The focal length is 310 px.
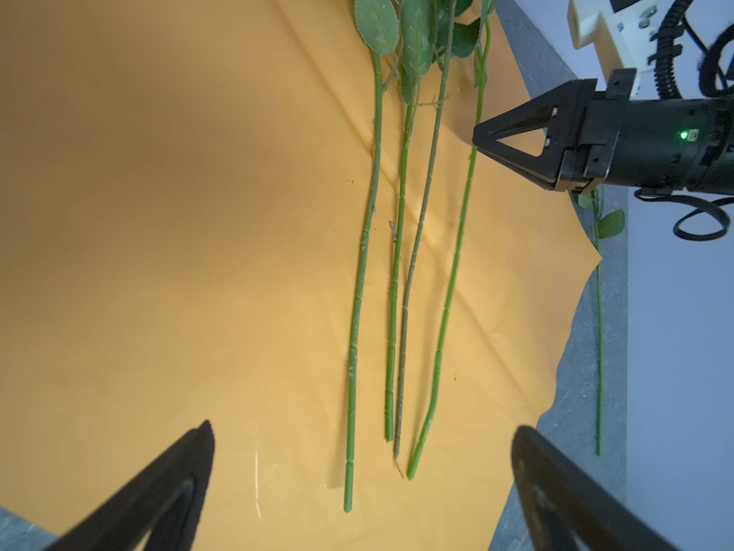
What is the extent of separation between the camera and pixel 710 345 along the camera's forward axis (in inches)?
21.60

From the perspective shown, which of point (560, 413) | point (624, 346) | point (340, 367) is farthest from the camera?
point (624, 346)

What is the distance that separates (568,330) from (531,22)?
0.404m

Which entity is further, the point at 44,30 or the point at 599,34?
the point at 599,34

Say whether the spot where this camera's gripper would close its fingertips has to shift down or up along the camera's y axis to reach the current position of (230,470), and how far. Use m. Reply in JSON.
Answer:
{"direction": "down", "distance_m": 0.061}

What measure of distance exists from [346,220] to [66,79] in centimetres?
17.1

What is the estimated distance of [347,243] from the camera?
0.791 ft

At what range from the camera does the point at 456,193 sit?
0.319 meters

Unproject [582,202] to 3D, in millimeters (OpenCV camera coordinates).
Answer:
(332, -106, 493)

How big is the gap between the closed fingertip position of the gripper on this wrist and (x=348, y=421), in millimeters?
149

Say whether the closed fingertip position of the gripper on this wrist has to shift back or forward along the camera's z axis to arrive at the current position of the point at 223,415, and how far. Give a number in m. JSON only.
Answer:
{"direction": "forward", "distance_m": 0.090}

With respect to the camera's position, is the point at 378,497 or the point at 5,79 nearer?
the point at 5,79

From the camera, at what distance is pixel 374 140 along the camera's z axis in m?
0.259

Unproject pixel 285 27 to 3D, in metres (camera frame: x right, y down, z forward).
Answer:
(-0.059, -0.165, 0.215)

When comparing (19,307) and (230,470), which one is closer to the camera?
(19,307)

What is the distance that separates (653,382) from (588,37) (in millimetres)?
599

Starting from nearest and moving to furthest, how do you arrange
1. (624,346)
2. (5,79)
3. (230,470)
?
(5,79)
(230,470)
(624,346)

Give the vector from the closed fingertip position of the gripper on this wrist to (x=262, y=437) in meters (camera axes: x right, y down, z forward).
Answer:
(-0.063, 0.048, 0.103)

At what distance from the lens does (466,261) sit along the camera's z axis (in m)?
0.325

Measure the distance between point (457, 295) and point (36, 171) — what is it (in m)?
0.311

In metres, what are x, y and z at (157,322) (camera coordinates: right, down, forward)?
(-0.116, 0.024, 0.166)

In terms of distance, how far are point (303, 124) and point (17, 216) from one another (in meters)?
0.164

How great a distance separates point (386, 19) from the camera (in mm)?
248

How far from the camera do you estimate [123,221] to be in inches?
6.24

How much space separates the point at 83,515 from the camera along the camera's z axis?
14.6 cm

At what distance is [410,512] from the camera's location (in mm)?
270

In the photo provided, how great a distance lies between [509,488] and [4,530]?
0.407 metres
